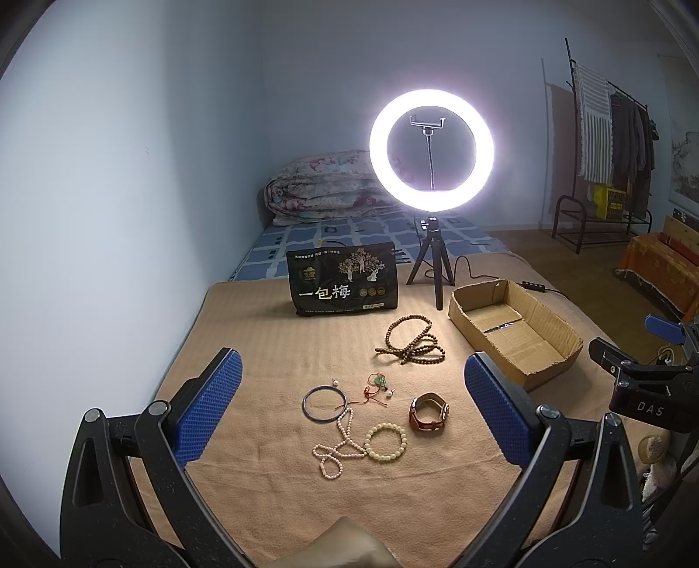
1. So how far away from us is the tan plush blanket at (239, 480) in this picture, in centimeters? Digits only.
26
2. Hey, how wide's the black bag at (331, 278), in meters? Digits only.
0.15
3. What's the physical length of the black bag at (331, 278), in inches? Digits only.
9
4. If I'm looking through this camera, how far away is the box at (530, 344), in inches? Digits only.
17
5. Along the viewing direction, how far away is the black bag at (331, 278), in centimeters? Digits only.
58
